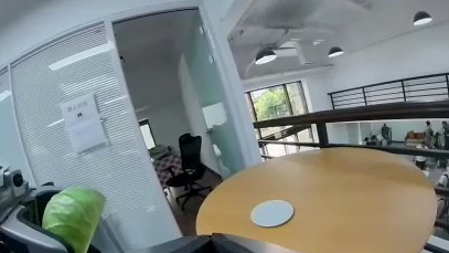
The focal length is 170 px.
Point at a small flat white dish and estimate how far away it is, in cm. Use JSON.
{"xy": [274, 213], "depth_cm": 53.9}
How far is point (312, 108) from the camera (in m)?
5.94
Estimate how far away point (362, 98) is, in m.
4.62
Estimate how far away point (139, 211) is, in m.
1.37
